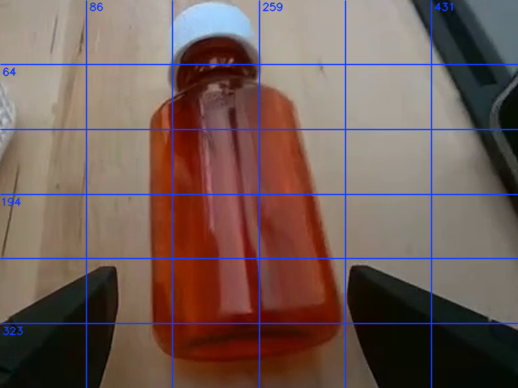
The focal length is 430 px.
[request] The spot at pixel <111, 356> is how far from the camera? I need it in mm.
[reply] About 109 mm.
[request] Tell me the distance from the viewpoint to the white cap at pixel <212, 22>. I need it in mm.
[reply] About 126 mm.
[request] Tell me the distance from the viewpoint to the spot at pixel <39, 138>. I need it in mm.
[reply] About 143 mm.
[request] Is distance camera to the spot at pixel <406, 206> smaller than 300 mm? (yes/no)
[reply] Yes.
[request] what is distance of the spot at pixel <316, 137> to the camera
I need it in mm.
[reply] About 148 mm.
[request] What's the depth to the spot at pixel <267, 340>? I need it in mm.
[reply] About 96 mm.
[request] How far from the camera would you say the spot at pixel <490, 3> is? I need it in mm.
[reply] About 185 mm.
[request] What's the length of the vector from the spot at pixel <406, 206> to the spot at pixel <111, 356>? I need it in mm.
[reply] About 94 mm.
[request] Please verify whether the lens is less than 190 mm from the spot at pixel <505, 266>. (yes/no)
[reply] Yes.
